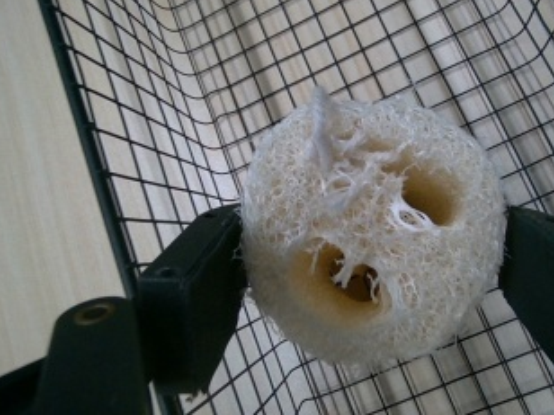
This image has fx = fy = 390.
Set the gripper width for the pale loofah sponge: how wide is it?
0.051 m.
